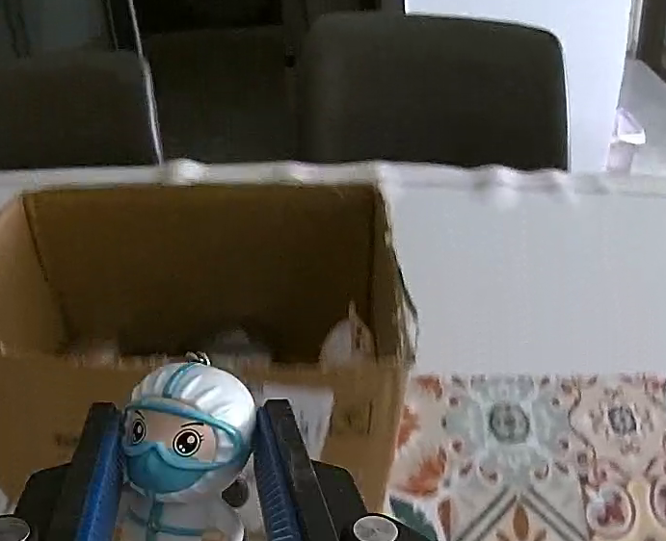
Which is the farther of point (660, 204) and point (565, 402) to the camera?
point (660, 204)

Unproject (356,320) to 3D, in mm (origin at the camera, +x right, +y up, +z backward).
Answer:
(14, -30, -360)

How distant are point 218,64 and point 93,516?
3002mm

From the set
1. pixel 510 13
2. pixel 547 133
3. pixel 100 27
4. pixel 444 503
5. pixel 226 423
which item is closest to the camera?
pixel 226 423

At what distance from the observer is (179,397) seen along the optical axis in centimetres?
10.6

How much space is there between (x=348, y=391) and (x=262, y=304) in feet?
0.56

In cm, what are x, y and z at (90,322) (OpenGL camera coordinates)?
(-17.7, -3.9, -41.0)

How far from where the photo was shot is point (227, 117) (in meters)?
2.32

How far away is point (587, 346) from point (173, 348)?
0.33 meters

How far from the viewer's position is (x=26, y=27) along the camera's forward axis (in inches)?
57.50

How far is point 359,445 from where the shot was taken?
0.26 m

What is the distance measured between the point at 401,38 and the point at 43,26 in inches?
47.71

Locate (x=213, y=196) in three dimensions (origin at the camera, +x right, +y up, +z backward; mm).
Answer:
(-70, 44, -347)

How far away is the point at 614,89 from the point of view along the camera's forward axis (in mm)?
1448

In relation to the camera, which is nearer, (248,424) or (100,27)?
(248,424)

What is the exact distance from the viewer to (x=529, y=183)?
633 mm

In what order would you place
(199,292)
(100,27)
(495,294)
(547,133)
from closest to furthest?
(199,292), (495,294), (547,133), (100,27)

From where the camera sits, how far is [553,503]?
34.4 cm

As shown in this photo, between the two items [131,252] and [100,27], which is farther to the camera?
[100,27]

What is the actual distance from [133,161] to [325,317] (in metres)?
0.42

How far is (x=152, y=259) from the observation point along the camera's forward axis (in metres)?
0.37

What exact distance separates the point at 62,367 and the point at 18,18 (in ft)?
5.37

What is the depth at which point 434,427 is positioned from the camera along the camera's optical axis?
1.290ft
